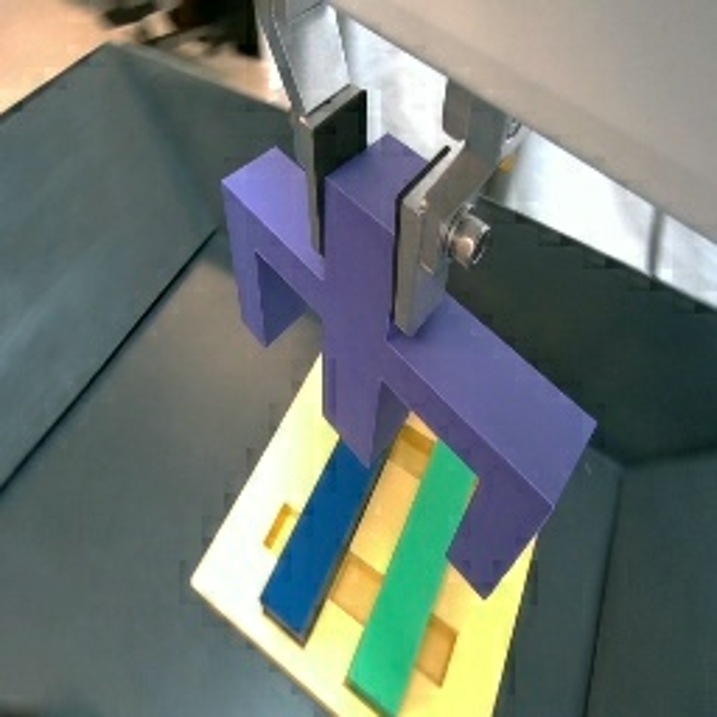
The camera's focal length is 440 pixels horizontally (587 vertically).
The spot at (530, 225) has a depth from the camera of 38.4 centimeters.
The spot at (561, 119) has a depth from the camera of 6.7 centimeters.
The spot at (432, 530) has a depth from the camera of 33.4 centimeters.
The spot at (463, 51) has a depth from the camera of 7.3 centimeters.
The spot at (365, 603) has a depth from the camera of 35.8 centimeters.
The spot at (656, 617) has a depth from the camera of 34.5 centimeters.
